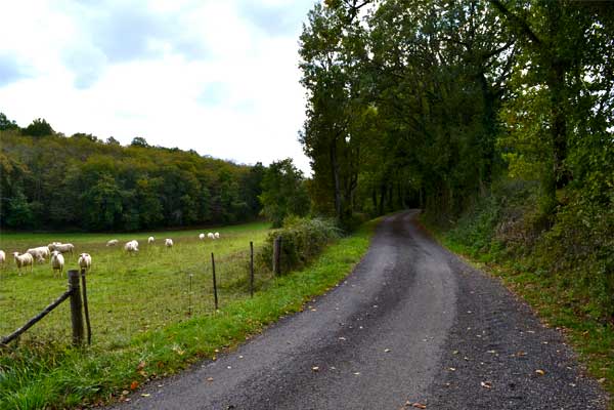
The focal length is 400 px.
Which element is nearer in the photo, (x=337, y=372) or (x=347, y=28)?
(x=337, y=372)

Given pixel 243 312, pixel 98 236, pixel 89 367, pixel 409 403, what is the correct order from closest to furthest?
1. pixel 409 403
2. pixel 89 367
3. pixel 243 312
4. pixel 98 236

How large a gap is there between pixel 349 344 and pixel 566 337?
153 inches

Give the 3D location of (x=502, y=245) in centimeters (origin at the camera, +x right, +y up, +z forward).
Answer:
(791, -163, 1600)

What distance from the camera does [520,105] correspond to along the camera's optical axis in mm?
13500

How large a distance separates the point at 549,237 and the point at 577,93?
163 inches

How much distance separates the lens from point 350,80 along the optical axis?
25547 millimetres

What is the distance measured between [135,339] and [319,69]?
24.0m

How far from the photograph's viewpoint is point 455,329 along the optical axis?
779 cm

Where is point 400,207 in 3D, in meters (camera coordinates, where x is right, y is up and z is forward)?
(15.95, -0.44, 67.56)

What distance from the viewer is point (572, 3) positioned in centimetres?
821

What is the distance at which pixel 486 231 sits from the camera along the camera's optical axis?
18.6 meters

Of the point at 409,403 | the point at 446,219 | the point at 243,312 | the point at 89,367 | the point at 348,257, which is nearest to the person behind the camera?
the point at 409,403

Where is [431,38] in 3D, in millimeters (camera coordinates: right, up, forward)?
(6908, 9239, 22031)

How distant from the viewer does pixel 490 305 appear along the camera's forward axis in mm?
9477

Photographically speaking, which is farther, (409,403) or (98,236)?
(98,236)

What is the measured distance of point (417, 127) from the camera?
93.5 feet

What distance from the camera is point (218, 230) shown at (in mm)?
72625

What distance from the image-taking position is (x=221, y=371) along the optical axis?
242 inches

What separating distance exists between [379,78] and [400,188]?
4112 centimetres

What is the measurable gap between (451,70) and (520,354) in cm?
1875

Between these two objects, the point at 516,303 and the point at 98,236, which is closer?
the point at 516,303

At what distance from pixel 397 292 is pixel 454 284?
6.93 ft
